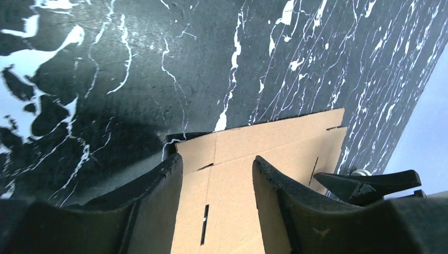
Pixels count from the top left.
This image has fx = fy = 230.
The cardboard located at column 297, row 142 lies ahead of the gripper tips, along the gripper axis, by 0.08 metres.
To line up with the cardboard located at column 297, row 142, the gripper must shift right.
